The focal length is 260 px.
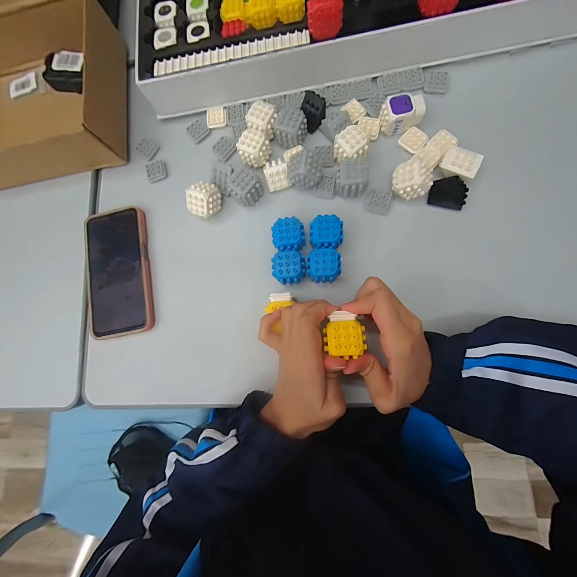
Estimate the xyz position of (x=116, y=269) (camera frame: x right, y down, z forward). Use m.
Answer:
(-0.223, -0.024, 0.333)

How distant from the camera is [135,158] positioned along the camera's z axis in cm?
36.6

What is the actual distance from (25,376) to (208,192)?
1.295m

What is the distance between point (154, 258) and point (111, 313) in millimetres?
87

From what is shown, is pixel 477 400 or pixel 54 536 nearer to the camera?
pixel 477 400

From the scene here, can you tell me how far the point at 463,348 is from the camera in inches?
9.08

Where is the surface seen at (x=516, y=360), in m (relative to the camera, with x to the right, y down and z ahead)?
(0.191, 0.060, 0.216)

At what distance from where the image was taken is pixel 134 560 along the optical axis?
230 millimetres

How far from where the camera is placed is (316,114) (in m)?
0.322

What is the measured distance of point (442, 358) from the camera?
238 mm

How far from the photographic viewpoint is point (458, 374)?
0.230 m

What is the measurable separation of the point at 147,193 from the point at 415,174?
1.124ft

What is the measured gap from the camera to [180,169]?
0.359m

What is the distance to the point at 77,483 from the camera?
1.962 feet

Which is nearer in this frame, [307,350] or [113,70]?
[307,350]

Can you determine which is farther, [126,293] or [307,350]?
[126,293]

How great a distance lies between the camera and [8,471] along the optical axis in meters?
0.964

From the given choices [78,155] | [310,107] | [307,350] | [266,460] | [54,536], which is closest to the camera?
[307,350]

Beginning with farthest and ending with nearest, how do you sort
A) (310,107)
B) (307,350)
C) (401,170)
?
(310,107)
(401,170)
(307,350)

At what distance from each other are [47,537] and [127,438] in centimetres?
78.4

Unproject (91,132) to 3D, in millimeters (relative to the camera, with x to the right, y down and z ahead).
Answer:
(-233, -185, 305)

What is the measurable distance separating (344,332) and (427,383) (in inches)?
3.36

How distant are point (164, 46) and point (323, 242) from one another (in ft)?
1.074
